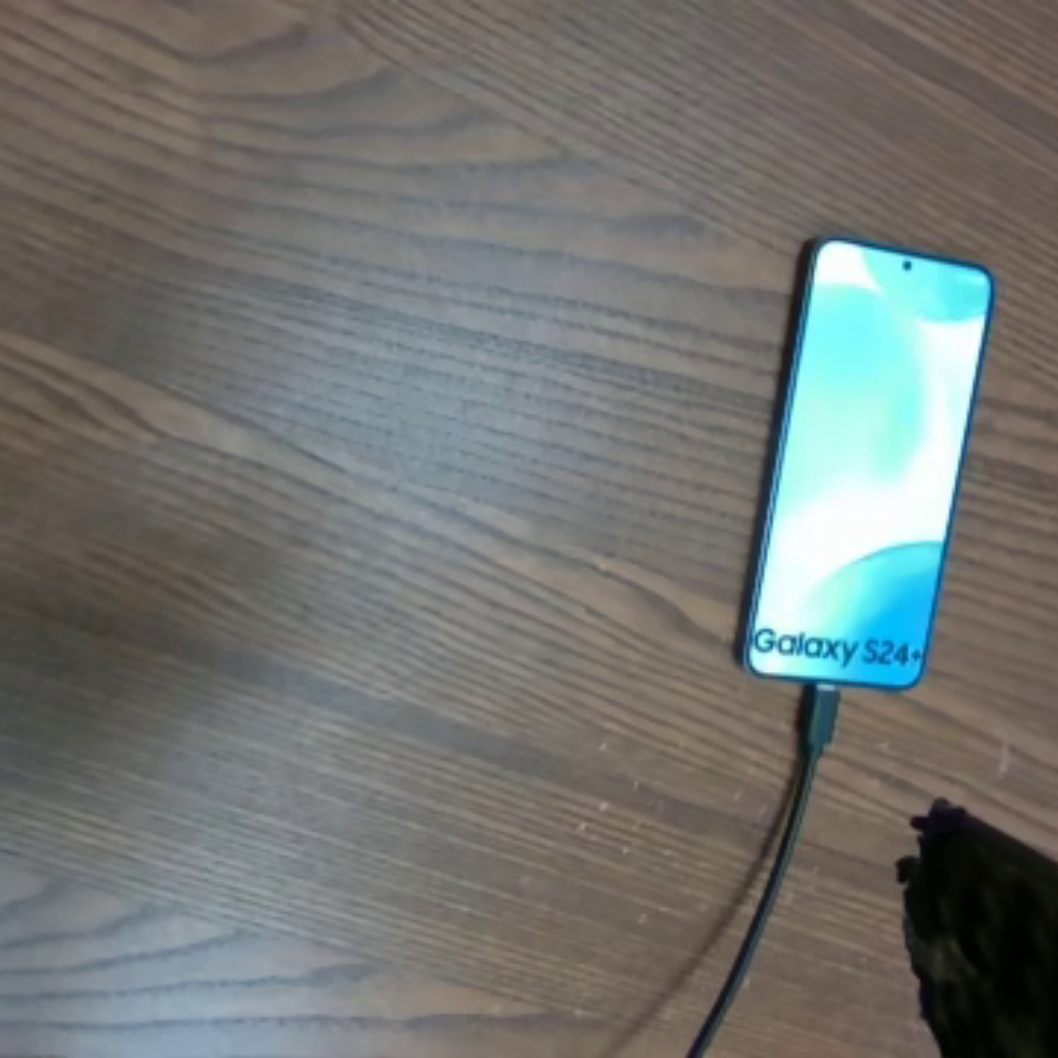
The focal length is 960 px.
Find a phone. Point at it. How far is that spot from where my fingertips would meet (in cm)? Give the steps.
Where the fingertips would meet: pixel (389, 869), depth ≈ 9.5 cm
Phone: pixel (897, 304), depth ≈ 33.6 cm
Ahead = object depth - fingertip depth = 33.6 - 9.5 = 24.1 cm
Right of the fingertips ≈ 17.8 cm
Down from the fingertips ≈ -11.4 cm
Total distance = sqrt(ahead^2 + right^2 + down^2) = sqrt(24.1^2 + 17.8^2 + (-11.4)^2) = 32.1 cm
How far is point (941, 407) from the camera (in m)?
0.344
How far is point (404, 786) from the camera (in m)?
0.330
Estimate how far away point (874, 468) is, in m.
0.342
